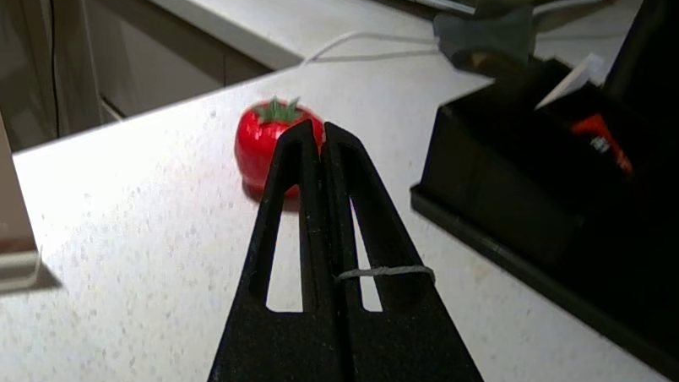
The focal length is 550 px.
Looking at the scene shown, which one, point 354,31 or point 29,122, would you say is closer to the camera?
point 354,31

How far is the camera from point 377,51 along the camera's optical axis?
706 mm

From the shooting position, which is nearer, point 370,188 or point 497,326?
point 370,188

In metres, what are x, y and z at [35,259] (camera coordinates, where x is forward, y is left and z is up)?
(0.352, 0.206, -0.046)

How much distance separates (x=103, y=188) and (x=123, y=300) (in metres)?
0.127

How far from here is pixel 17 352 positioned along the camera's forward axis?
11.97 inches

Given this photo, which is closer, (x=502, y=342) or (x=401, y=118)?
(x=502, y=342)

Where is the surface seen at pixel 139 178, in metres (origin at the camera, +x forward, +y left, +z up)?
(0.447, 0.168, 0.010)

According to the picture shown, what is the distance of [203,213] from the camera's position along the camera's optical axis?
1.388 ft

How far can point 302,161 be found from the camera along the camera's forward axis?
0.110 metres

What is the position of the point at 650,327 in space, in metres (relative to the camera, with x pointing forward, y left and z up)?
(0.378, -0.196, -0.086)

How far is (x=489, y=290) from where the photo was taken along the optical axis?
0.395 meters

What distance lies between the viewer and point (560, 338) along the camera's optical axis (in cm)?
36.9

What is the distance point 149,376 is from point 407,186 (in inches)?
10.39

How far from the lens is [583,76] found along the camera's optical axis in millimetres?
480

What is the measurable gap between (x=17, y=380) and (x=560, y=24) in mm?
836

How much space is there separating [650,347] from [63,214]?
0.403m

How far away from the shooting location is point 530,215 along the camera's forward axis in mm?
381

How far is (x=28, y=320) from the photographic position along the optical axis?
0.323 meters

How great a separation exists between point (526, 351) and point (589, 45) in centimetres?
59.7

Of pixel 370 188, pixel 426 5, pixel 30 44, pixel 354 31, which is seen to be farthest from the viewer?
pixel 30 44

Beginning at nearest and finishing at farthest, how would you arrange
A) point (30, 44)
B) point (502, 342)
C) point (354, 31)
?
point (502, 342)
point (354, 31)
point (30, 44)

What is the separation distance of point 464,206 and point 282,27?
0.439 m
